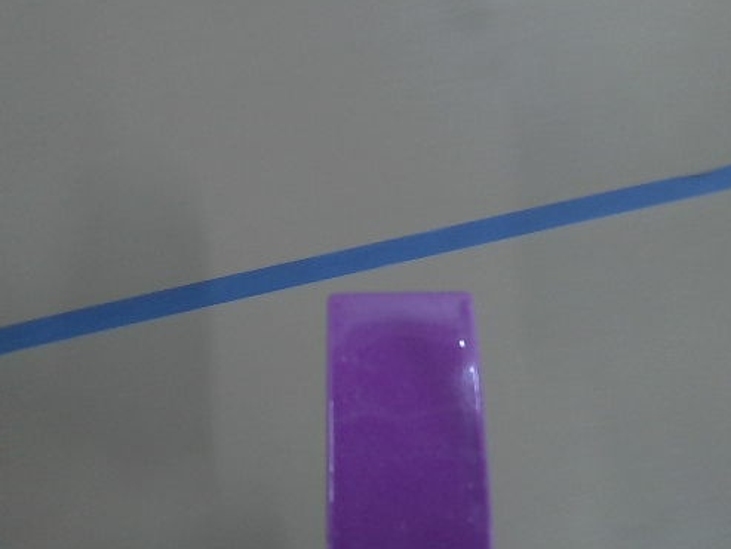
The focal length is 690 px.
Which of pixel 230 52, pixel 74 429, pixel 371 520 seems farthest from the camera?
pixel 230 52

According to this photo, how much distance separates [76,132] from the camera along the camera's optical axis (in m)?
0.27

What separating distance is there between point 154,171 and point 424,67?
4.63 inches

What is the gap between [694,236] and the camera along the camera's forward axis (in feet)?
0.96

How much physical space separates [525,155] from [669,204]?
0.07 metres

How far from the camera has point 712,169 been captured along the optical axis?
0.30 meters

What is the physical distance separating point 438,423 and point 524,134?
0.598 ft

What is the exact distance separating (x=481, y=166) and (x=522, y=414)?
102mm

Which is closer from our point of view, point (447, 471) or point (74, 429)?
point (447, 471)

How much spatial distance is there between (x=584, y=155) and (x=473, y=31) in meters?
0.07

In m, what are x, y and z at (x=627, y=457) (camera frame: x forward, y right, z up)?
(0.279, 0.106, -0.074)

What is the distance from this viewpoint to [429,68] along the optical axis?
0.29m

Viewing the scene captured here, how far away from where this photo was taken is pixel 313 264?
0.28 meters

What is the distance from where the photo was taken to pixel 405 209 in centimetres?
28.1

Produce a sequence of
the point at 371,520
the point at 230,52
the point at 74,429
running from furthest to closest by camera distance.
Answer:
the point at 230,52 > the point at 74,429 > the point at 371,520

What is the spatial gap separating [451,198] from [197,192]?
0.10 m

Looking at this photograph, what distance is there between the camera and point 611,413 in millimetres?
280

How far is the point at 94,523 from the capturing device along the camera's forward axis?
10.06 inches

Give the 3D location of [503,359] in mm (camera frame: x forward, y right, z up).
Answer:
(279, 56, -35)

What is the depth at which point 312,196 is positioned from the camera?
0.911 ft

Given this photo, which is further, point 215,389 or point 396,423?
point 215,389

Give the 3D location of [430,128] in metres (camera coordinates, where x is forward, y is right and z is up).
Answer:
(0.286, 0.027, 0.060)

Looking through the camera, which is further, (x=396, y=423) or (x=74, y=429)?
(x=74, y=429)
